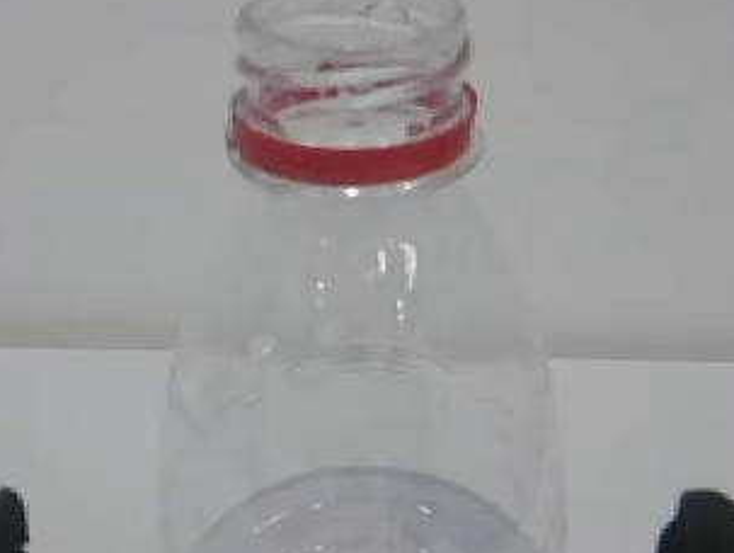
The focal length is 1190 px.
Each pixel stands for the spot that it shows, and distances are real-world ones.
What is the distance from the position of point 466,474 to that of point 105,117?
185 mm

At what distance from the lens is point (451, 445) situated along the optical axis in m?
0.426

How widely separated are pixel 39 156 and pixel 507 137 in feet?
0.576

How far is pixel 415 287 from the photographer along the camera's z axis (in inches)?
18.31

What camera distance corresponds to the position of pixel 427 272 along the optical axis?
46.3 centimetres

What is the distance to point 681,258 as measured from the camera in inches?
18.14

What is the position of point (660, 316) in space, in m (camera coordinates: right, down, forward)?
(0.116, 0.016, 0.475)

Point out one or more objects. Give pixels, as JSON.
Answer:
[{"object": "Nongfu Spring water bottle", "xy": [359, 481]}]

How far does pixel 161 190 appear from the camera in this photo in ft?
1.487

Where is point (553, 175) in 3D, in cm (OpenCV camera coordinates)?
(6.9, -3.7, 44.4)

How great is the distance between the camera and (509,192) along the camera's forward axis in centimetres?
44.9

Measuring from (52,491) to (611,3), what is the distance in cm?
25.3

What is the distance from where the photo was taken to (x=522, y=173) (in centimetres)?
44.4

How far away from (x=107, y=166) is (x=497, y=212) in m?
0.149

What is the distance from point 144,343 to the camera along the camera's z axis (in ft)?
1.604
